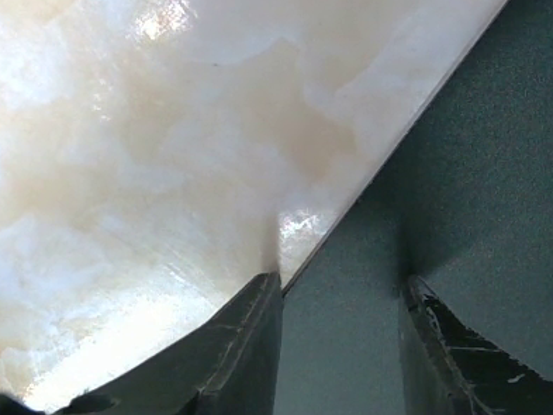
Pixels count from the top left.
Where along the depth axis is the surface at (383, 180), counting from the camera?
5.3 inches.
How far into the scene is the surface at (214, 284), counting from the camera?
6.0 inches.
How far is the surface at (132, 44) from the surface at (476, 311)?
4.1 inches.
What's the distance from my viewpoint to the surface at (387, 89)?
4.8 inches.
